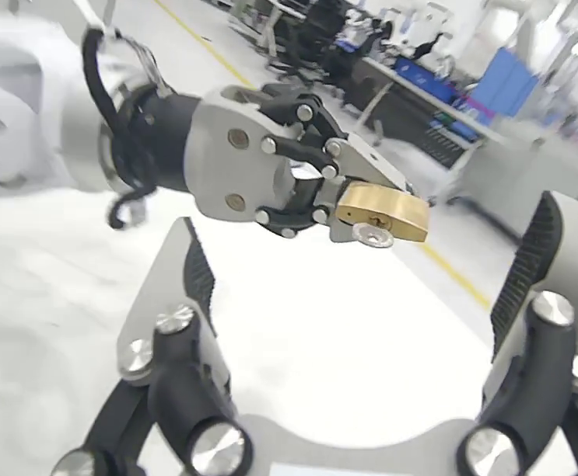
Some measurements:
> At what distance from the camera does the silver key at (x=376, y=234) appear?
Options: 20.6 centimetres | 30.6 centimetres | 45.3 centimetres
20.6 centimetres
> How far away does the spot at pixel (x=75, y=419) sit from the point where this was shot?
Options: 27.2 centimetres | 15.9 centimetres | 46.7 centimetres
27.2 centimetres
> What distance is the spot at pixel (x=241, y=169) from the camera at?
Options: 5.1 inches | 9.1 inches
9.1 inches
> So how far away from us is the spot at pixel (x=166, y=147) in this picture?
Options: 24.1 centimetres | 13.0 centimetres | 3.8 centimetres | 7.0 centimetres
24.1 centimetres
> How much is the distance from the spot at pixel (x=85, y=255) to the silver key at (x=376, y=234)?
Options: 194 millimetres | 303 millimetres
303 millimetres
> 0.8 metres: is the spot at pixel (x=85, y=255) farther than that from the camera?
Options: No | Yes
No
